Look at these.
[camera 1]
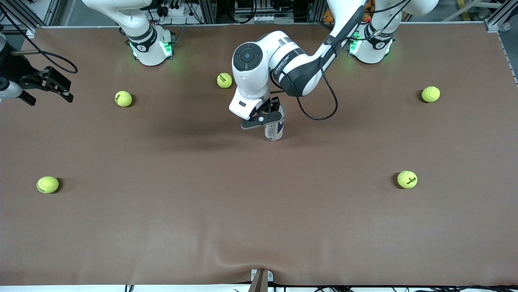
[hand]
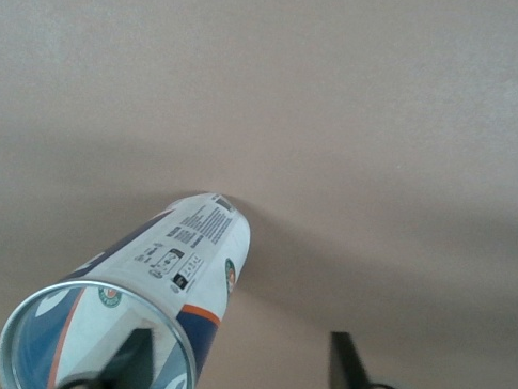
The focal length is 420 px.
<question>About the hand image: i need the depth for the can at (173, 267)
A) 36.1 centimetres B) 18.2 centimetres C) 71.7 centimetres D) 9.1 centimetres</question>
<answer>B</answer>
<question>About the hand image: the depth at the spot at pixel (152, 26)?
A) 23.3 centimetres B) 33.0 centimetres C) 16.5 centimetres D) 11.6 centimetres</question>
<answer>B</answer>
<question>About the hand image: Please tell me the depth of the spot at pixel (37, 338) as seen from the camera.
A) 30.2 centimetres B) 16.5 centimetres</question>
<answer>B</answer>
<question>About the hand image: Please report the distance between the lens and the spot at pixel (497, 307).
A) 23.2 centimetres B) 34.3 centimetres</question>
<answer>B</answer>
